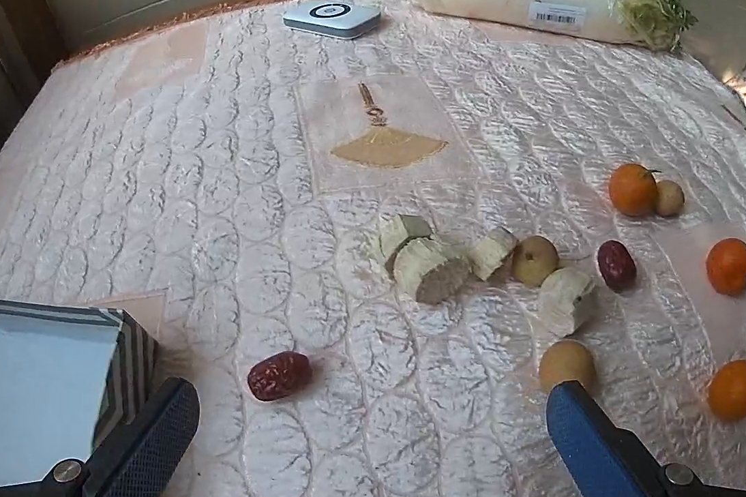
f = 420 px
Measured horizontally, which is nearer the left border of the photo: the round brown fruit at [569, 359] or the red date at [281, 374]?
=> the red date
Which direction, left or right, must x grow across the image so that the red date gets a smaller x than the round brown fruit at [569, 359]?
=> right
